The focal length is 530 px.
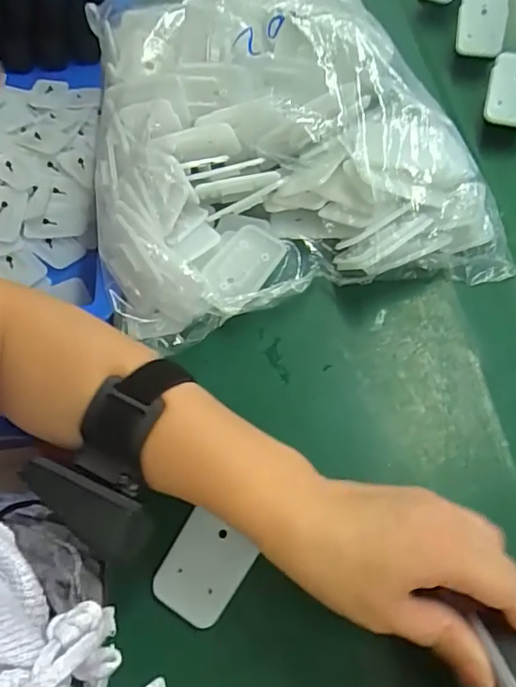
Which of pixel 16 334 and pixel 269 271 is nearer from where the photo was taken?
pixel 16 334

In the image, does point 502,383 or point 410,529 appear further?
point 502,383

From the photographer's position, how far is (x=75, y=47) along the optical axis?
68.0 centimetres

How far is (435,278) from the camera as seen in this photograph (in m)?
0.382

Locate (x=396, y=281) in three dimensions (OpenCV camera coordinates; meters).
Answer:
(0.099, -0.045, 0.382)

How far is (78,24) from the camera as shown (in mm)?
639

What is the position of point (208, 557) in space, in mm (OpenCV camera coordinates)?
(-28, 122, 310)

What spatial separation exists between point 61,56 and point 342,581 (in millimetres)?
751

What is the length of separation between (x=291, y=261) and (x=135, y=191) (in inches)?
4.96

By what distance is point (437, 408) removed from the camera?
0.340m

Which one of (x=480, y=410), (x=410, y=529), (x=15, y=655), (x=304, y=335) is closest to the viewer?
(x=15, y=655)

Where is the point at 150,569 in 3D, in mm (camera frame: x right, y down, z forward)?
(-62, 130, 313)

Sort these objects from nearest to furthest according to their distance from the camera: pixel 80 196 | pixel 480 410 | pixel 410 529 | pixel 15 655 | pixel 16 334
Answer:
pixel 15 655 < pixel 410 529 < pixel 16 334 < pixel 480 410 < pixel 80 196

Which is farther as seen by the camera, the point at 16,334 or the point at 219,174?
the point at 219,174

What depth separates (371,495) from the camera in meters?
0.259

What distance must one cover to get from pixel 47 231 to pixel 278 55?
0.321m

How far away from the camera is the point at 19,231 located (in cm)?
58.4

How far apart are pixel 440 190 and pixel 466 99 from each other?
6.81 inches

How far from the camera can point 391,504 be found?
0.252 m

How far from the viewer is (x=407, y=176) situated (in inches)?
14.38

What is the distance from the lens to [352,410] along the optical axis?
1.159ft

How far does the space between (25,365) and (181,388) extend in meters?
0.085

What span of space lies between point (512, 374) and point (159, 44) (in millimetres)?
359
